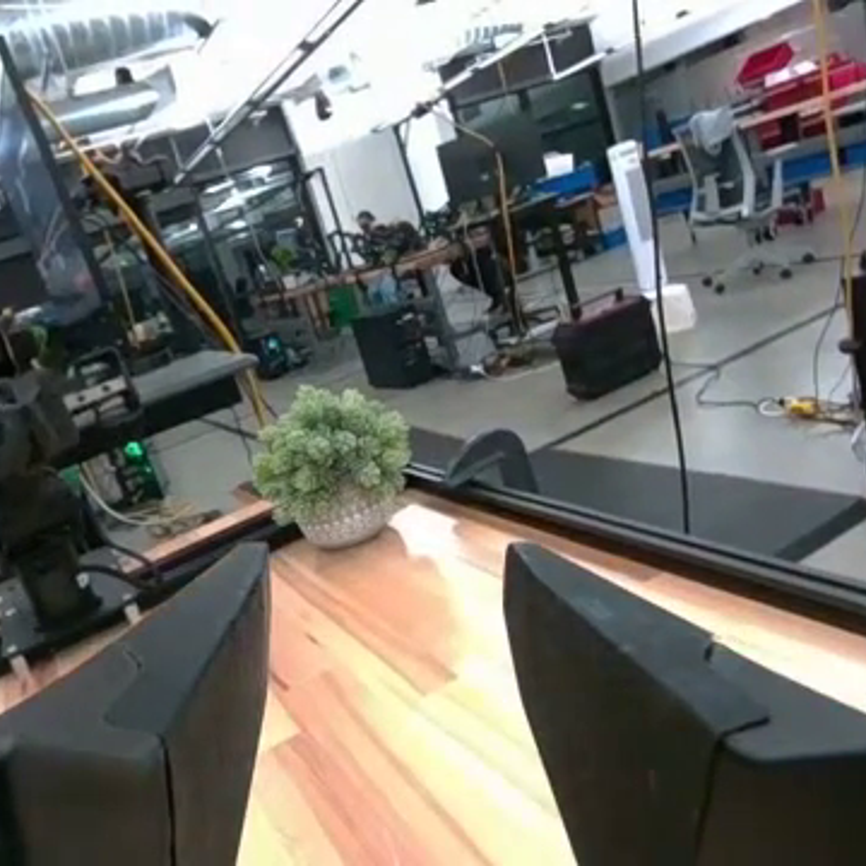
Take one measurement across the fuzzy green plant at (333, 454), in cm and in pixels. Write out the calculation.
Real span ≈ 10.3 cm
Edges: (333, 393), (333, 508)
Span in pixels = 508 - 393 = 115 px
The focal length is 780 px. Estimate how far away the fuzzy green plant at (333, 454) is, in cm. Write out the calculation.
Depth = focal length * real span / span in pixels = 780 * 10.3 / 115 = 69.9 cm
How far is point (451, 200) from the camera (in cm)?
491.4
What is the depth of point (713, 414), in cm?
290.9
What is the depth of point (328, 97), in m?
5.065
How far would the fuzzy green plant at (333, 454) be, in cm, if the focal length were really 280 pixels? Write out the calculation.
Depth = focal length * real span / span in pixels = 280 * 10.3 / 115 = 25.1 cm
